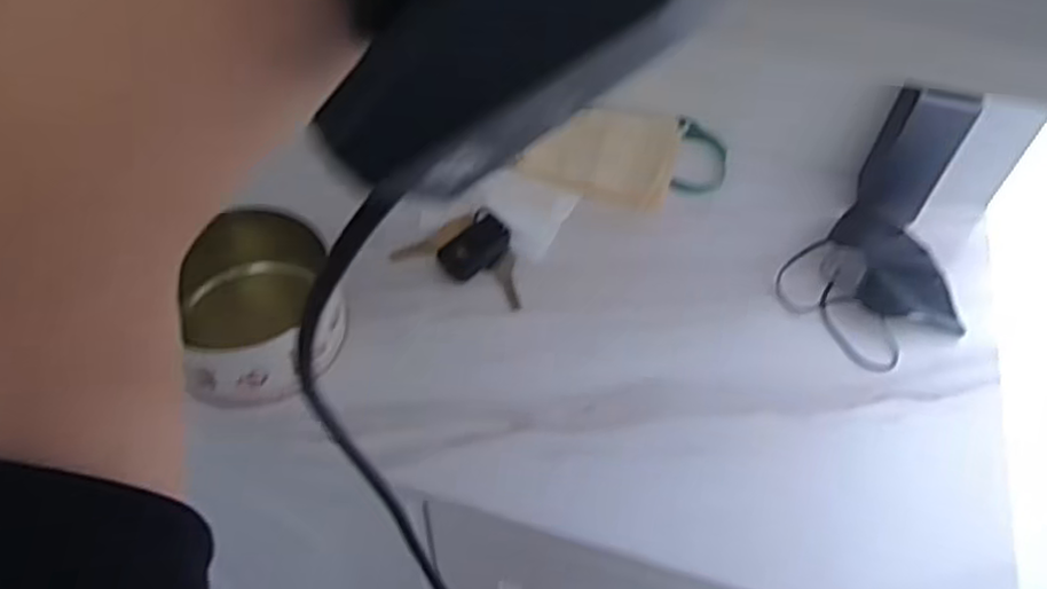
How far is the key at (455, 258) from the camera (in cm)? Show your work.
Opposite edges: (391, 254), (520, 307)
True size ≈ 11.1 cm
Size in pixels = √((520 - 391)² + (307 - 254)²) = 139 px
Focal length ≈ 790 px
Distance = focal length · true size / size in pixels = 790 · 11.1 / 139 = 63.1 cm
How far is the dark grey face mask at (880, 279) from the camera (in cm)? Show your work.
Opposite edges: (853, 205), (961, 335)
True size ≈ 13.1 cm
Size in pixels = √((961 - 853)² + (335 - 205)²) = 169 px
Distance = focal length · true size / size in pixels = 790 · 13.1 / 169 = 61.2 cm
